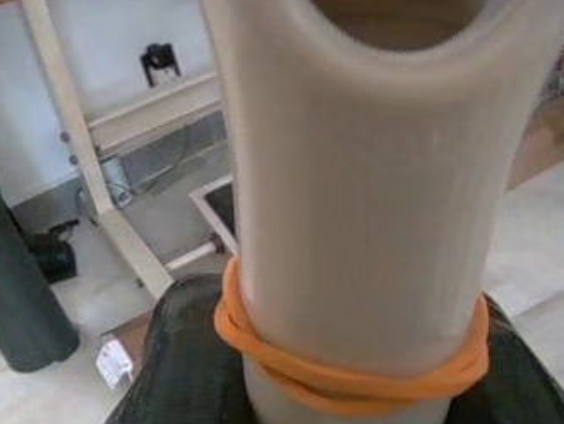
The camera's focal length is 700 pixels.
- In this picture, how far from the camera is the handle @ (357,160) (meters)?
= 0.067
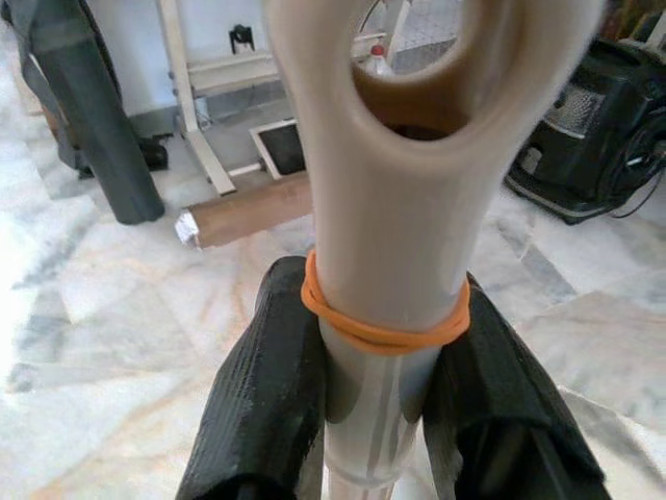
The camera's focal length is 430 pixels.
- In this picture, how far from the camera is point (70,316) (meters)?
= 0.925
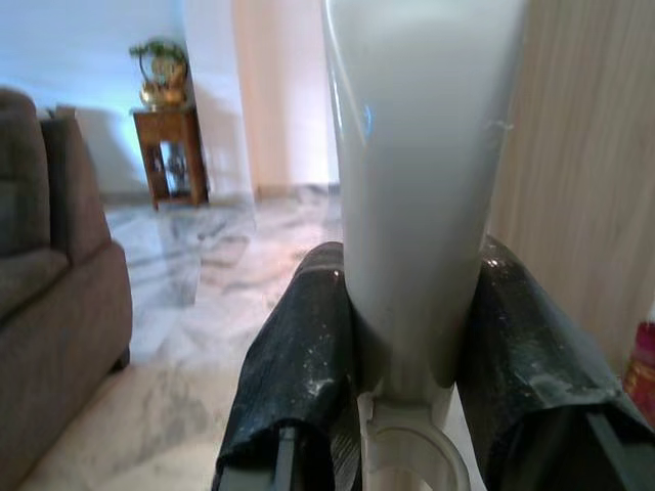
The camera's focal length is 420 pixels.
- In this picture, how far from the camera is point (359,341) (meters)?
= 0.070
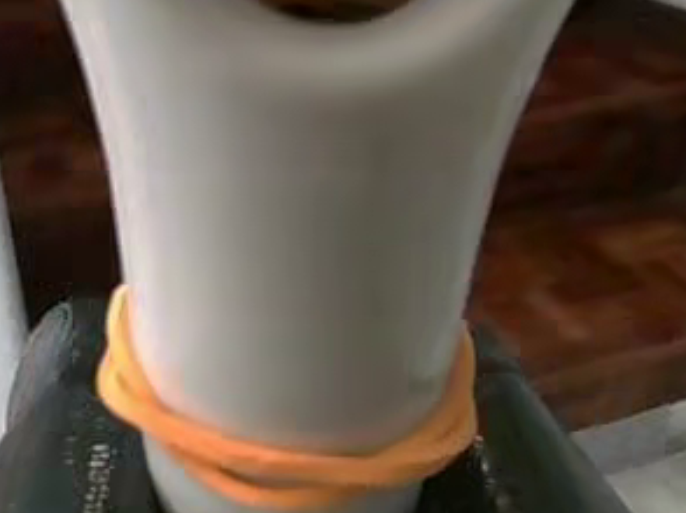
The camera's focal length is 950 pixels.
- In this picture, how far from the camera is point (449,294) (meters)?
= 0.062
